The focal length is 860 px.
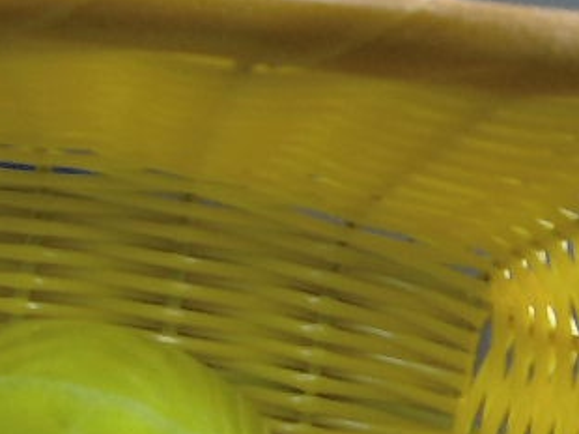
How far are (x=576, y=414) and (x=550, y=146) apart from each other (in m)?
0.053

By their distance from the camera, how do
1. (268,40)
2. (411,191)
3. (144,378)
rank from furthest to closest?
(411,191) → (144,378) → (268,40)

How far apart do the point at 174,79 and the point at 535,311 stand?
0.087m

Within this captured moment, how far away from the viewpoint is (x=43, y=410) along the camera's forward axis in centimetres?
12.5

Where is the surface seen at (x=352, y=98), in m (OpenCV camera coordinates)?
(0.010, -0.018, 0.136)

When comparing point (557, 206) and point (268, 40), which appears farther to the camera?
point (557, 206)

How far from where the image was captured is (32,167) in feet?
0.561

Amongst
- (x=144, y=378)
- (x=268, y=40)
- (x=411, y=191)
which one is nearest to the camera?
(x=268, y=40)

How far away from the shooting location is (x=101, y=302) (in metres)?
0.177

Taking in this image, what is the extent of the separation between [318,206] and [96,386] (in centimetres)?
6.3

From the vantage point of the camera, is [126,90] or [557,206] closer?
[126,90]

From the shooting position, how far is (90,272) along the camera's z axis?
0.176 meters

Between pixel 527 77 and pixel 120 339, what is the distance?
8.9 cm

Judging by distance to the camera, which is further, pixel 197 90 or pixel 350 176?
pixel 350 176

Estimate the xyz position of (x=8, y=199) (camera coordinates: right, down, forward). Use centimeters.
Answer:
(-5.8, -0.4, 17.3)

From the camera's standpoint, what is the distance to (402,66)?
0.127m

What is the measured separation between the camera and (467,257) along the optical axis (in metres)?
0.180

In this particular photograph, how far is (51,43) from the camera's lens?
12.3 centimetres

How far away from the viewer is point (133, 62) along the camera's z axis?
0.419 ft

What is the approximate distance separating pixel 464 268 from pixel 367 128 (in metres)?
0.050

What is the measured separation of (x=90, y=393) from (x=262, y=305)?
0.191 feet

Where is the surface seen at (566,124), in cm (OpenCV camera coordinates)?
(4.2, -1.4, 13.9)

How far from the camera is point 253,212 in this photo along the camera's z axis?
17.8cm
